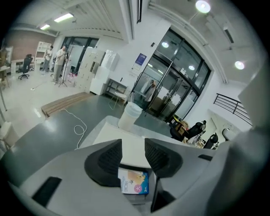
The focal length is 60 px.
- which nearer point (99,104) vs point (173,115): point (99,104)
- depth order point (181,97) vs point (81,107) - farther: point (181,97)
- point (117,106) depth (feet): 7
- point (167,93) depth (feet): 9
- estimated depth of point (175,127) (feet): 10
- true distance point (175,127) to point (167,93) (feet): 6
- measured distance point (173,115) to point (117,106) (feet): 10
